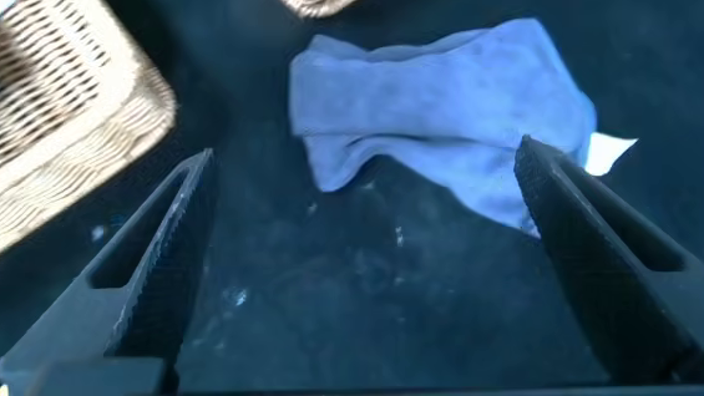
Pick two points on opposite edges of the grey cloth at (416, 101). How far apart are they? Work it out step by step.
Actual size ~ 18.4 cm
Edges: (290, 76), (588, 137)
Apparent size = sqrt((588 - 290)**2 + (137 - 76)**2) = 304 px
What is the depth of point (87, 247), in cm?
23.1
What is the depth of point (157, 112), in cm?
22.5
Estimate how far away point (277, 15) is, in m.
0.26
